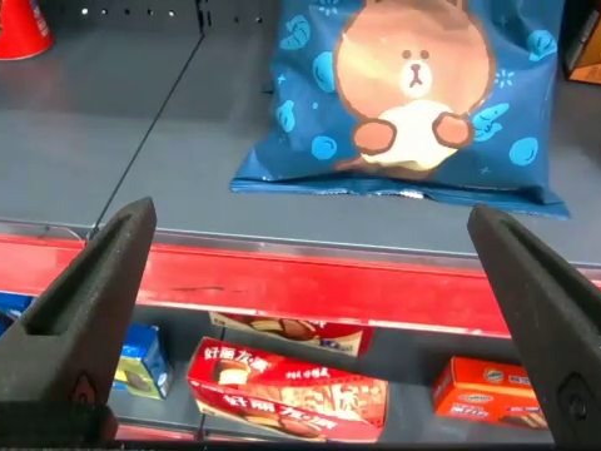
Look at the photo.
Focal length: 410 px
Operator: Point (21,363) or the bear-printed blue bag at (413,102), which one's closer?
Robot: Point (21,363)
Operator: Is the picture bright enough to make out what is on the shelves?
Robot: Yes, the scene is lit well enough to make out the items on the shelves.
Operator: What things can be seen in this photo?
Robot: There is a blue bag with a cartoon bear, several red, orange and blue packages, part of a red container, grey shelves with a red front edge, and two dark gripper fingers.
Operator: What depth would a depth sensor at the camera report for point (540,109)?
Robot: 8.5 inches
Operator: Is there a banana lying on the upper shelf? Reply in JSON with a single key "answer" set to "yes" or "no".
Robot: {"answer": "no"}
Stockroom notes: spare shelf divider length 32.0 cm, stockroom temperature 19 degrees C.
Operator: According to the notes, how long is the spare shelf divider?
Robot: The spare shelf divider is 32.0 cm long.
